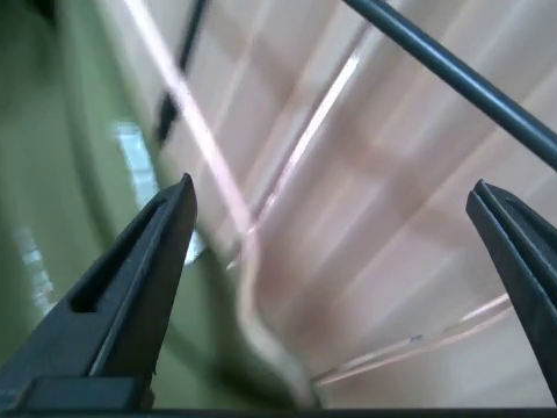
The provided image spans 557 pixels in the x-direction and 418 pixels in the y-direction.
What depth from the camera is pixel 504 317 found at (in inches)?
23.09

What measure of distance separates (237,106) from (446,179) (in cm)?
45.1

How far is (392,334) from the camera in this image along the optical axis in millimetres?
745

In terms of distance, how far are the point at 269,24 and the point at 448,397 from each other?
78.3cm

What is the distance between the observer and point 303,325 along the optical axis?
92.2 cm

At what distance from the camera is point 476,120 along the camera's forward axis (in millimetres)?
498

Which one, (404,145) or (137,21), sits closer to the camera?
(404,145)

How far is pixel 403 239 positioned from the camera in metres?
0.65

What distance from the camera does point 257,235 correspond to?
36.28 inches

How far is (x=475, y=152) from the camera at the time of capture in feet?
1.69

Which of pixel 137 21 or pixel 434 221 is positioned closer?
pixel 434 221

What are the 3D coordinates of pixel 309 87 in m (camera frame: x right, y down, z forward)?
(0.056, -0.215, 0.665)

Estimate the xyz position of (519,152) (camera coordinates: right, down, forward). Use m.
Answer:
(0.328, -0.077, 0.485)

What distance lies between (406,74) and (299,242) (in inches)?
16.31

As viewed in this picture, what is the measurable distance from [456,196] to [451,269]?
133 mm

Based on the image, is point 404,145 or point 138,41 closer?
point 404,145

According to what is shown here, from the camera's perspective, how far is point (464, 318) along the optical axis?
2.062ft

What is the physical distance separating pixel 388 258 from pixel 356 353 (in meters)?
0.27

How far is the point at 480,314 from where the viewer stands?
0.61 meters

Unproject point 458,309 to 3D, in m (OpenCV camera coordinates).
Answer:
(0.315, 0.175, 0.630)

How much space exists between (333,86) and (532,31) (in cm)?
30.2
